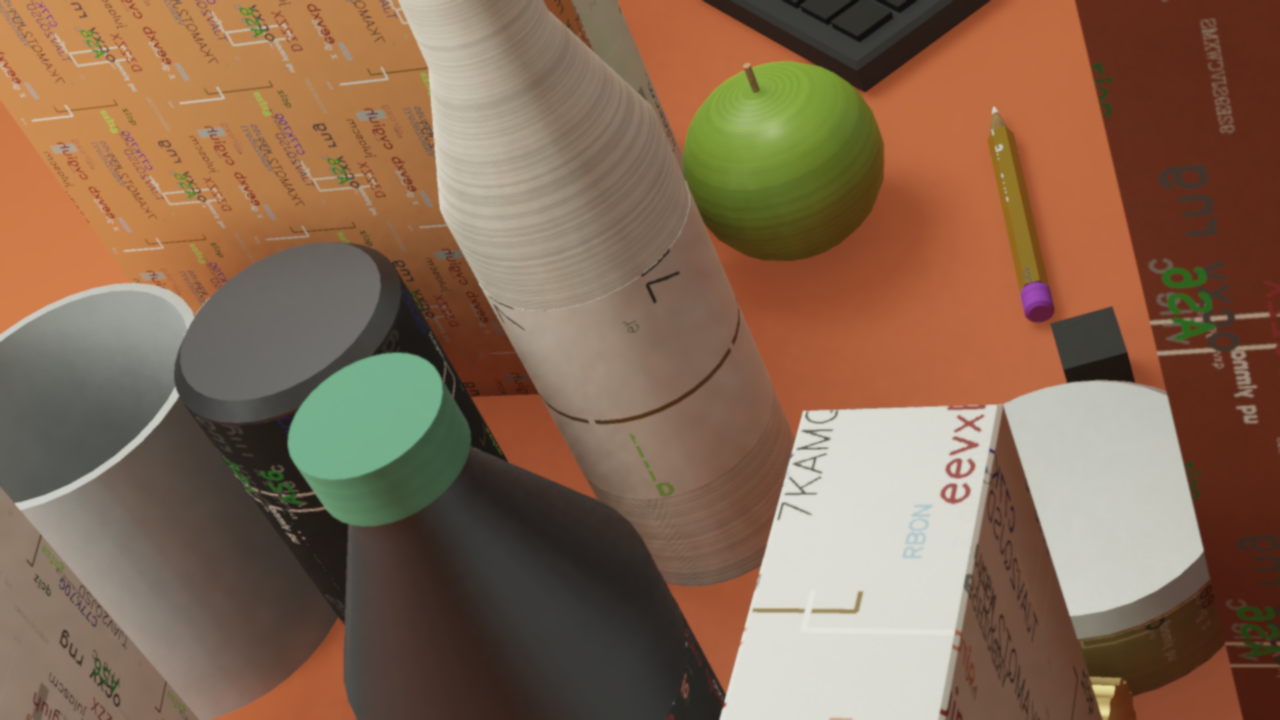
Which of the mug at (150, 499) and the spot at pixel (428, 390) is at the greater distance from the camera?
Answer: mug at (150, 499)
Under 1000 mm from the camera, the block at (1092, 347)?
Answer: Yep.
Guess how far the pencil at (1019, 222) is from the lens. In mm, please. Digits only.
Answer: 618
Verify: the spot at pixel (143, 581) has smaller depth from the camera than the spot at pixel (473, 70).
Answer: Nope.
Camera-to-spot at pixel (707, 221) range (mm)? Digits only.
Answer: 637
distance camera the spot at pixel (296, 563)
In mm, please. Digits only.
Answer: 592
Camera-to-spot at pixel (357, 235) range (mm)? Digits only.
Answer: 614
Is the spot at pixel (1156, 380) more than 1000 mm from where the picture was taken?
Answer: Nope.
